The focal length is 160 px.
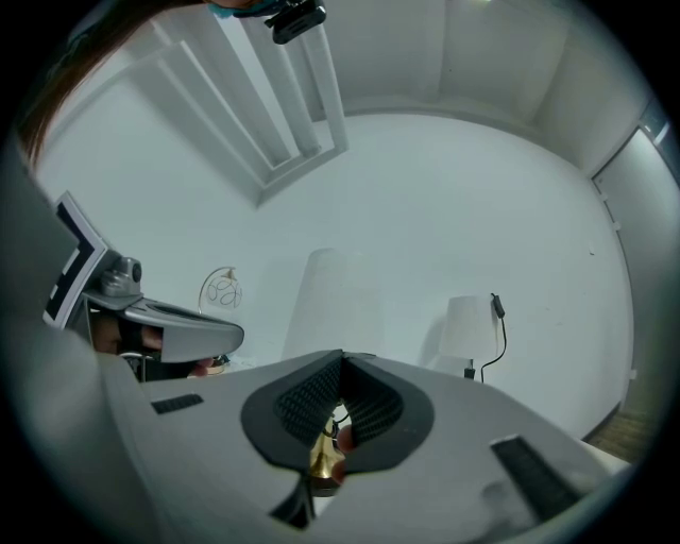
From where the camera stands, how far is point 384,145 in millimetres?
832

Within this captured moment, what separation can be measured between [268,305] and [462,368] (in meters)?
0.845

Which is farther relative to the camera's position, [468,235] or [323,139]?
[323,139]

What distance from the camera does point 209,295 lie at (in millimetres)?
464

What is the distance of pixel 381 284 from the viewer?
24.38 inches

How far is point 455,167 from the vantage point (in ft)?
2.302

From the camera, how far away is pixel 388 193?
2.376 feet

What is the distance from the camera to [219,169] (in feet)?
1.983

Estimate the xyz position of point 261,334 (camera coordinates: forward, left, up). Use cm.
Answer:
(65.1, 35.4, -28.2)

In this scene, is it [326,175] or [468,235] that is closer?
[468,235]

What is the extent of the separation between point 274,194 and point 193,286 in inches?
26.03

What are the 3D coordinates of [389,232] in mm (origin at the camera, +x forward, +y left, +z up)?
(671, -210, 170)

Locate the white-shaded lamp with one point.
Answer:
[332, 303]

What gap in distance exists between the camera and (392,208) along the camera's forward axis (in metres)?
0.699

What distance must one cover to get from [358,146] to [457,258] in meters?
0.876

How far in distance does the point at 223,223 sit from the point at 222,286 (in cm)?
38.3

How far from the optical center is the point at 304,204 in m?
0.804
